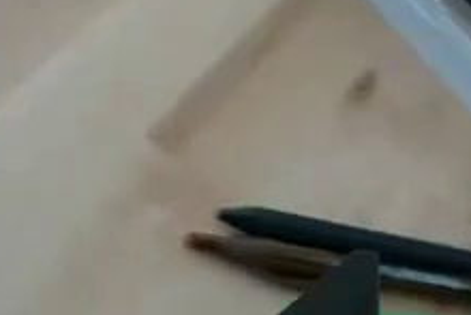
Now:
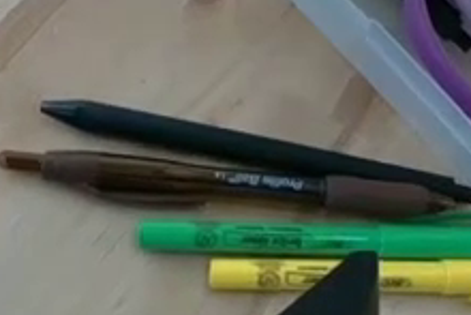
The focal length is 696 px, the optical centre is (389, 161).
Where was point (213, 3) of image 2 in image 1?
[364, 100]
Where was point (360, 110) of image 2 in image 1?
out of view
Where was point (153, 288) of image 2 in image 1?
out of view
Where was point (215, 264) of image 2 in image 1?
out of view
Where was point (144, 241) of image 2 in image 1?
out of view
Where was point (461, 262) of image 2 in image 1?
out of view
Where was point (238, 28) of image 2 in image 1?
[388, 126]
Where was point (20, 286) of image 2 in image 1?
out of view
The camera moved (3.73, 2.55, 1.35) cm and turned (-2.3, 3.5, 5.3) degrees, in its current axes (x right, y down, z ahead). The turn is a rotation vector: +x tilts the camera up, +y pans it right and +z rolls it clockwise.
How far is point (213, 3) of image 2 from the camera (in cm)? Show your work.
In image 1: (364, 100)
Lens distortion: small
With the camera's turn undone = (364, 100) rotated by (2.3, -3.5, -5.3) degrees = (314, 76)
Parallax in x = 314 - 213 = 101 px
Pixels from centre = 314 - 389 = -75 px
Depth = (focal length * move right - pixels from centre * move ahead) / parallax = (696 * 3.73 - (-75) * 1.35) / 101 = (2596.08 - (-101.25)) / 101 = 2697.33 / 101 = 26.7 cm
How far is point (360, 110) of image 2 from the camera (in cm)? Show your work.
In image 1: out of view, so can't triangulate
Depth: about 25.9 cm
